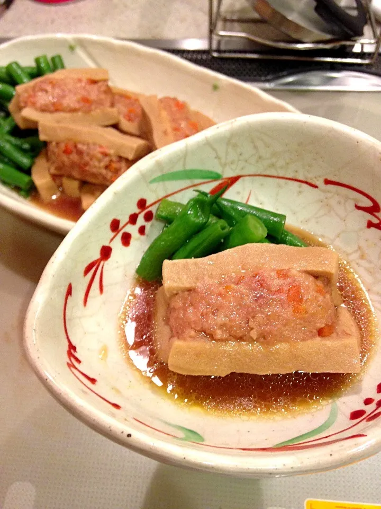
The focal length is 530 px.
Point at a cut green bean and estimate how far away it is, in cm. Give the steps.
Position in the image: (176, 235)
Endpoints: (140, 277), (225, 187)
Size in pixels = √((225 - 140)² + (277 - 187)²) = 124 px
Physical size ≈ 4.4 cm
Distance from the camera = focal length × physical size / size in pixels = 530 × 4.4 / 124 = 18.8 cm
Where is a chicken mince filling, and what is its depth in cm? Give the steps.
Position in the image: (255, 307)
Endpoints: (168, 314), (333, 304)
Size in pixels = √((333 - 168)² + (314 - 304)²) = 165 px
Physical size ≈ 5.2 cm
Distance from the camera = focal length × physical size / size in pixels = 530 × 5.2 / 165 = 16.7 cm
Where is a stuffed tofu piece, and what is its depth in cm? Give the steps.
Position in the image: (256, 314)
Endpoints: (156, 310), (353, 318)
Size in pixels = √((353 - 156)² + (318 - 310)²) = 197 px
Physical size ≈ 6.2 cm
Distance from the camera = focal length × physical size / size in pixels = 530 × 6.2 / 197 = 16.7 cm
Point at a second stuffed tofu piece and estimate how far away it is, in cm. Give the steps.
Position in the image: (89, 151)
Endpoints: (39, 138), (144, 155)
Size in pixels = √((144 - 39)² + (155 - 138)²) = 106 px
Physical size ≈ 4.7 cm
Distance from the camera = focal length × physical size / size in pixels = 530 × 4.7 / 106 = 23.5 cm
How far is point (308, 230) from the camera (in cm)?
20.7
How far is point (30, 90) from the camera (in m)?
0.25
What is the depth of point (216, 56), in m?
0.31
